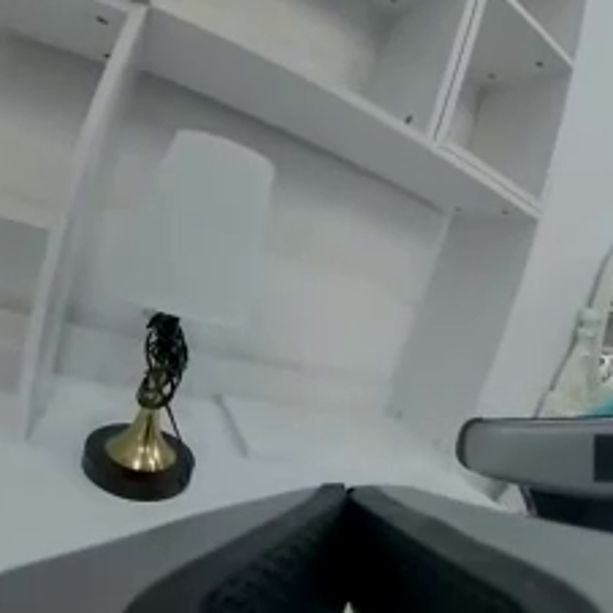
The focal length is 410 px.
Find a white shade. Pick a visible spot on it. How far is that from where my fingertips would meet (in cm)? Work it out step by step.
Where the fingertips would meet: pixel (379, 483), depth ≈ 11.0 cm
White shade: pixel (191, 256), depth ≈ 36.8 cm
Forward = object depth − fingertip depth = 36.8 − 11.0 = 25.8 cm
Right of the fingertips ≈ -15.8 cm
Down from the fingertips ≈ -9.0 cm
Distance = √(forward² + right² + down²) = √(25.8² + (-15.8)² + (-9.0)²) = 31.6 cm
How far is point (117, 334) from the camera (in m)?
0.62
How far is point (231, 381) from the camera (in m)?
0.73
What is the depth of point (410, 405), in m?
0.89
